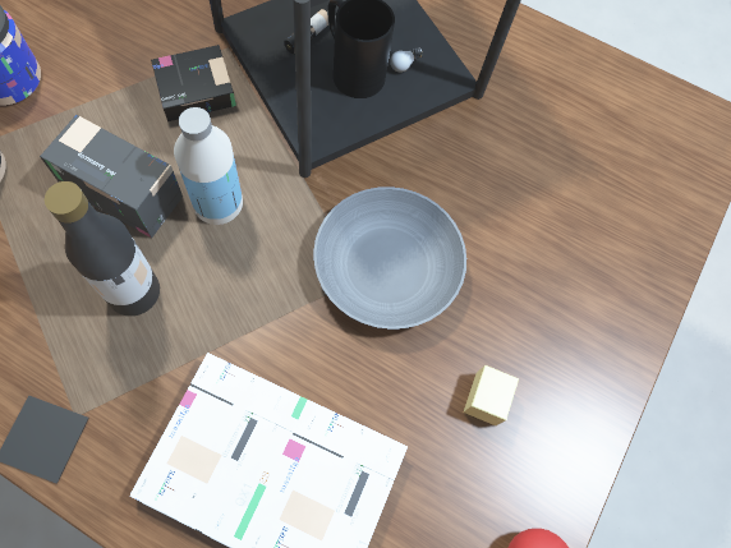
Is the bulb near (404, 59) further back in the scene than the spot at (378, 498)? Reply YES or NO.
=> YES
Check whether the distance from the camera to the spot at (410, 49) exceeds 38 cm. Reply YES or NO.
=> YES
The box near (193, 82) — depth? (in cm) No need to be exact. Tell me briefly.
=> Looks like 82 cm.
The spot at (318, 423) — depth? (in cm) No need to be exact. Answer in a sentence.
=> It's about 68 cm away.
